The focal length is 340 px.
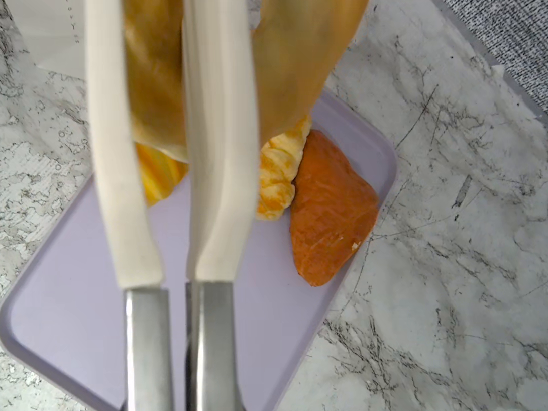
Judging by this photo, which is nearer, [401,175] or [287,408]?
[287,408]

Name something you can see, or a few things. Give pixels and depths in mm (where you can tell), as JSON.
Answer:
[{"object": "held croissant", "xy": [153, 65]}, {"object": "brown pastry", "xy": [331, 210], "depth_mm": 345}, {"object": "tray", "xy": [72, 309], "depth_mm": 273}]

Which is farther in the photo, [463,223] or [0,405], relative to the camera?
[463,223]

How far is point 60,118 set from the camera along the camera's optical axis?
29.1 centimetres

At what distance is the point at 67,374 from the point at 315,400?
25.1 cm

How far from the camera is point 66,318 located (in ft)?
0.886

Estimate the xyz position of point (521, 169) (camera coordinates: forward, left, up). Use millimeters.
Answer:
(514, -290, 39)

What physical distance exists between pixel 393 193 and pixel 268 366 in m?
0.231

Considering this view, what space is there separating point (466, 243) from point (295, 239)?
0.752ft

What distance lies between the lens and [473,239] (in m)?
0.472

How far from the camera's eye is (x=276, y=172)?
12.84 inches

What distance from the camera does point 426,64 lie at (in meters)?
0.476

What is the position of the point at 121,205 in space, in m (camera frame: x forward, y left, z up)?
(0.058, 0.028, 0.000)

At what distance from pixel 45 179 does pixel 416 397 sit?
0.447 metres

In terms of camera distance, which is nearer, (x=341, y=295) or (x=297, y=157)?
(x=297, y=157)

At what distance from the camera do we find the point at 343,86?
0.426 meters

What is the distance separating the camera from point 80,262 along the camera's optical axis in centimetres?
28.1

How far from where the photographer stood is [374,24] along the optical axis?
453 mm
